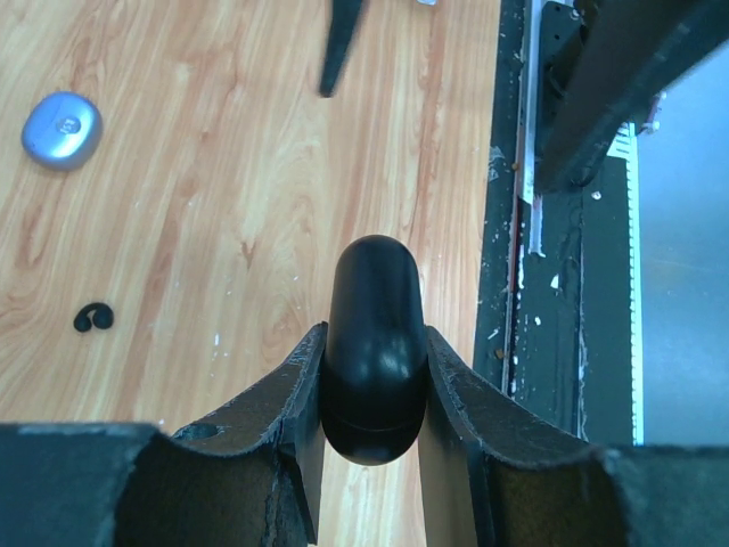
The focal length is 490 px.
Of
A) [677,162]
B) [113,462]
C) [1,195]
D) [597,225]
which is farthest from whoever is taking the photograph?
[677,162]

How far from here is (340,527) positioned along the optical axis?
36.5 centimetres

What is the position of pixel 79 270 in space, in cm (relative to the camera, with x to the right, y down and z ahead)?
(-21.7, -0.2, 37.9)

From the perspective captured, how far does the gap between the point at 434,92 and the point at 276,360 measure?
0.302 meters

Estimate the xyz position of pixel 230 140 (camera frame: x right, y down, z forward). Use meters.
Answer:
(-0.116, -0.116, 0.433)

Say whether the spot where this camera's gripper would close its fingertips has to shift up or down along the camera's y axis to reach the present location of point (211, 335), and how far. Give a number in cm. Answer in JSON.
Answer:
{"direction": "down", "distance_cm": 2.9}

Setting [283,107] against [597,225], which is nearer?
[283,107]

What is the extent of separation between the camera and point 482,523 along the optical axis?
0.059 metres

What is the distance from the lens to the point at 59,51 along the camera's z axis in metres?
0.424

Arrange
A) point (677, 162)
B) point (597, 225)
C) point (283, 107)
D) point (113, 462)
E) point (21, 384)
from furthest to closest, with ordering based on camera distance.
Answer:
point (677, 162)
point (597, 225)
point (283, 107)
point (21, 384)
point (113, 462)

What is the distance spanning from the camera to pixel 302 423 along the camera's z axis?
83 millimetres

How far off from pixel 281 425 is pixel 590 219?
475mm

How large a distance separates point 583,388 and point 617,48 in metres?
0.344

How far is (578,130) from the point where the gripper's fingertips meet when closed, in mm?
97

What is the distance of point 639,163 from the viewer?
0.516 m

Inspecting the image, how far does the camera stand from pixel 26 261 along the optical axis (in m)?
0.374

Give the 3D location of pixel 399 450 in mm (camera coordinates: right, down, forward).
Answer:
(8, 39, 107)

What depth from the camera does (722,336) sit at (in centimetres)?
47.6

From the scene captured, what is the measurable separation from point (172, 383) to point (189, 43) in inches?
11.87

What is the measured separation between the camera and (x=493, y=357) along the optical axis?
0.434 m

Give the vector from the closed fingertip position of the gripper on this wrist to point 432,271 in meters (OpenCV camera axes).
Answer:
(0.057, -0.020, 0.287)

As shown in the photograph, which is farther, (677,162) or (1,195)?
(677,162)

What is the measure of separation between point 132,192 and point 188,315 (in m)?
0.112

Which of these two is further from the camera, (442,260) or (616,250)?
(616,250)

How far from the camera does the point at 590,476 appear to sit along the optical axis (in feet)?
0.121

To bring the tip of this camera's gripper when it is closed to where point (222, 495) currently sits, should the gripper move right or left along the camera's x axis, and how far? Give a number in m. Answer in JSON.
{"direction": "left", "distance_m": 0.017}

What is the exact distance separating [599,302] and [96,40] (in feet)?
1.678
